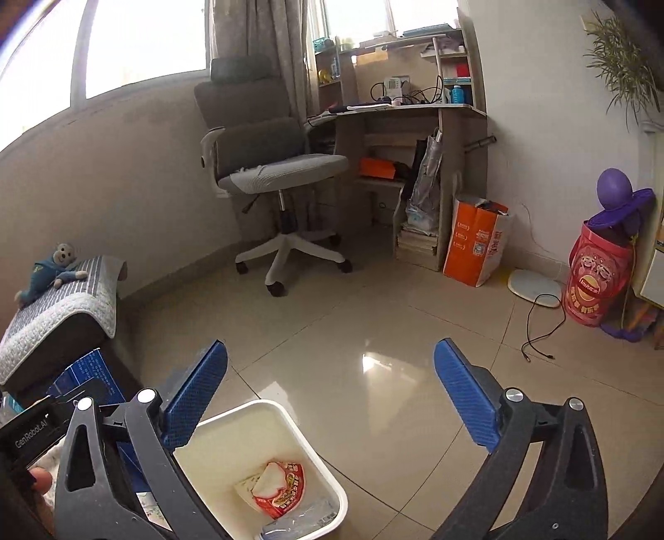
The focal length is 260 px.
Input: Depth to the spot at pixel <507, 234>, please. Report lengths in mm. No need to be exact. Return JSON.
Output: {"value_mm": 837}
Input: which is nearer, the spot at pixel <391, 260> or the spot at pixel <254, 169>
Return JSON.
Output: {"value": "spot at pixel <254, 169>"}
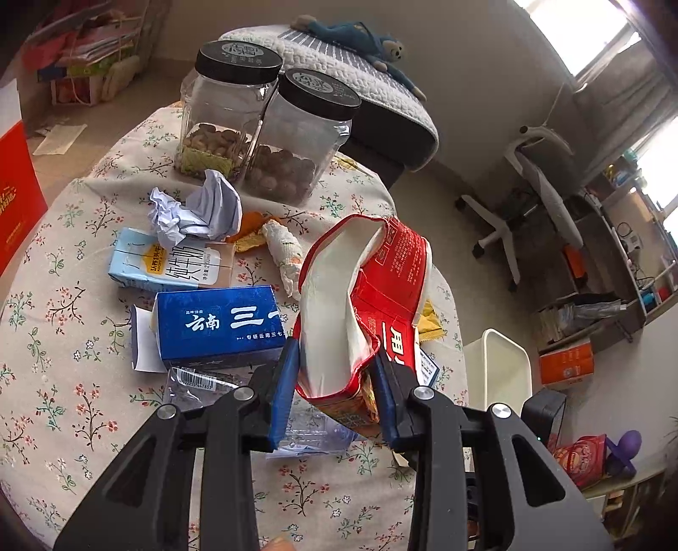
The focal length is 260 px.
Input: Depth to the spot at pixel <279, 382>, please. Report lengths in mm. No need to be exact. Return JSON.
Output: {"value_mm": 83}
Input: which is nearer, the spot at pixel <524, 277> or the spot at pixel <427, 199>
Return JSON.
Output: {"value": "spot at pixel <427, 199>"}
